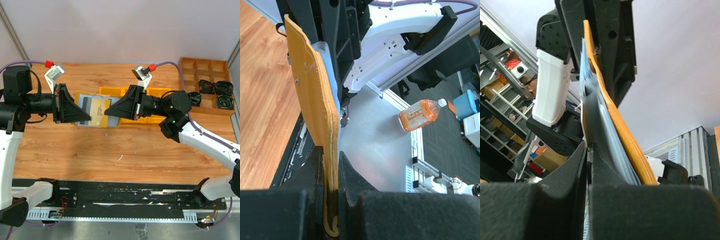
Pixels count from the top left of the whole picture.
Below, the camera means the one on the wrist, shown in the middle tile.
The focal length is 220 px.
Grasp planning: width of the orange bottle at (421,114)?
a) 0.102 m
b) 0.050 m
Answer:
a)
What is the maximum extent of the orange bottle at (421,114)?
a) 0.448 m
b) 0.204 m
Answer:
b)
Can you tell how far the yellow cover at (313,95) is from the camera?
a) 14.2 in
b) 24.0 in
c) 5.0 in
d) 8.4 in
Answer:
c)
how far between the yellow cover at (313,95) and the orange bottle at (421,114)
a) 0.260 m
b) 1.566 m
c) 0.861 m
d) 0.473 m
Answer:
c)
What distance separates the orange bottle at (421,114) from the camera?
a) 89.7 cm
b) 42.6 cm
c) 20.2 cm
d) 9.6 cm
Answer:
a)
